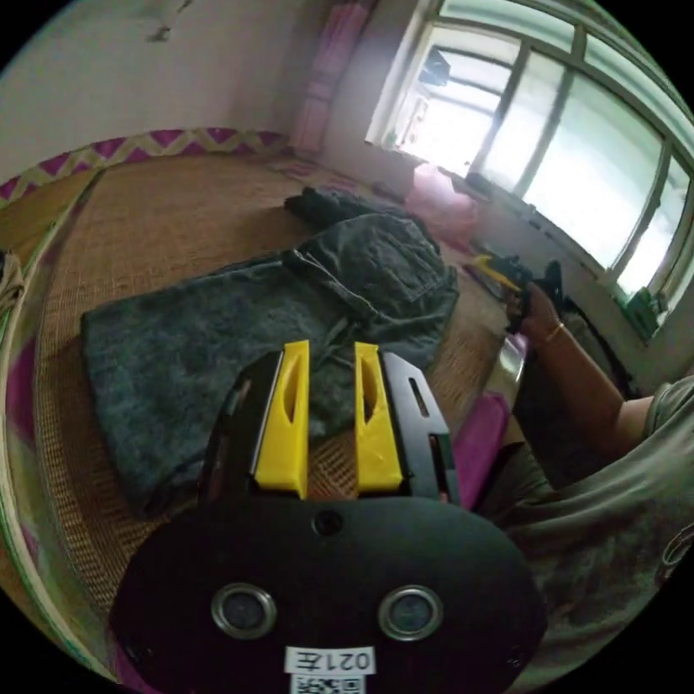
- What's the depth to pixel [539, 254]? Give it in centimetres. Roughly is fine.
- 96 cm
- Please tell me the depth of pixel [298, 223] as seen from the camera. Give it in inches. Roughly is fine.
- 21 in
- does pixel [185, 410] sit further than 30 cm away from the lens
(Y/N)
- N
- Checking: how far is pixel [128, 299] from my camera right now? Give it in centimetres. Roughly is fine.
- 22 cm
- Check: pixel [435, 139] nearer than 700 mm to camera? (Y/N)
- N
